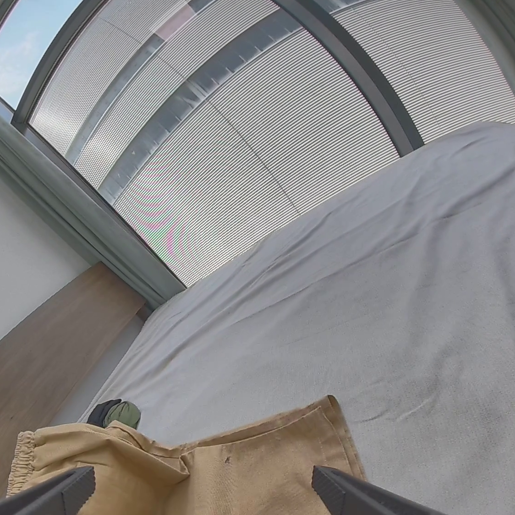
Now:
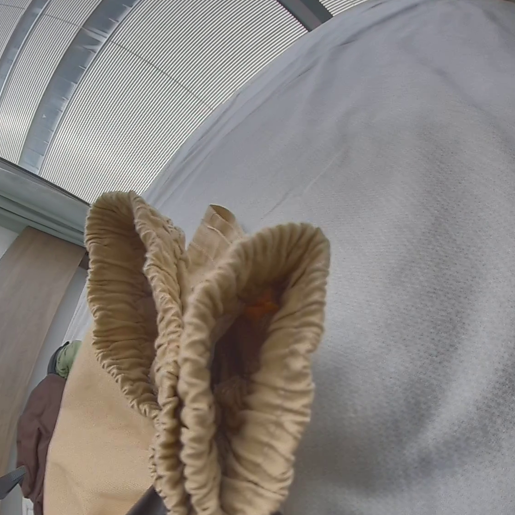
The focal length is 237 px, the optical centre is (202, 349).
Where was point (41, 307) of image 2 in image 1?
[91, 342]
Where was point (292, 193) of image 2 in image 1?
[388, 414]
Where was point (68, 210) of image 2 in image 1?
[142, 261]
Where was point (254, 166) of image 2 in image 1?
[357, 353]
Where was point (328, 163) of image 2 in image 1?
[419, 402]
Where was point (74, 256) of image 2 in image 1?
[134, 304]
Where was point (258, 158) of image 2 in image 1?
[361, 345]
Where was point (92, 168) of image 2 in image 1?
[175, 232]
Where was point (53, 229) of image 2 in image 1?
[123, 274]
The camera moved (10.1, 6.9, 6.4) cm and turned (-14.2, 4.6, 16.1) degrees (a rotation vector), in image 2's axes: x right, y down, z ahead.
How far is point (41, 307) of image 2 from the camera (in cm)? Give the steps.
Same point in image 1: (91, 342)
Lens distortion: too large to triangulate
Depth by eye: about 99.7 cm
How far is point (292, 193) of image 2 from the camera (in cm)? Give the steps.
Same point in image 1: (388, 414)
Lens distortion: too large to triangulate
Depth by eye: about 13.4 cm
